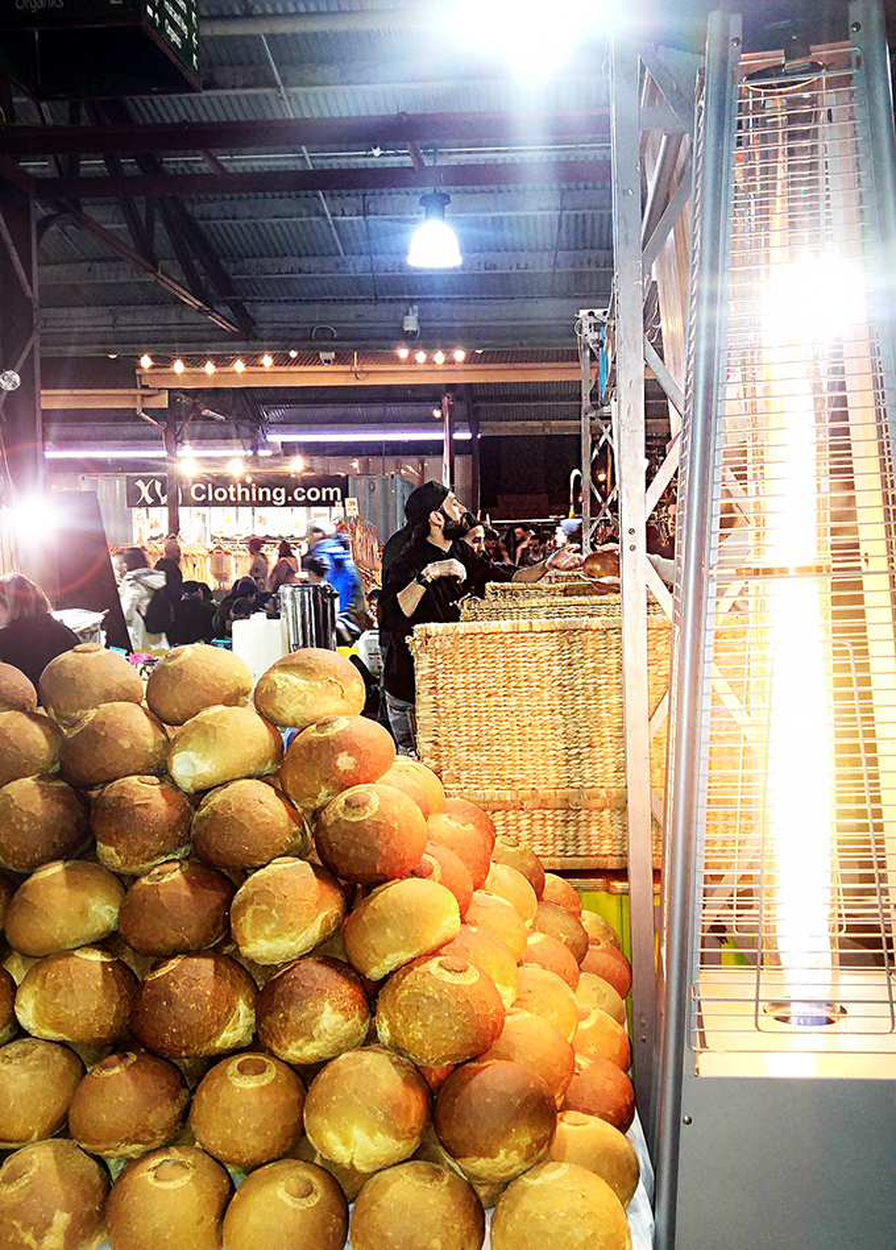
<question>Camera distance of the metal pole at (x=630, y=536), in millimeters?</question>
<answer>2775</answer>
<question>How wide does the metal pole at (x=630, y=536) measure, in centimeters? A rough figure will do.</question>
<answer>5</answer>
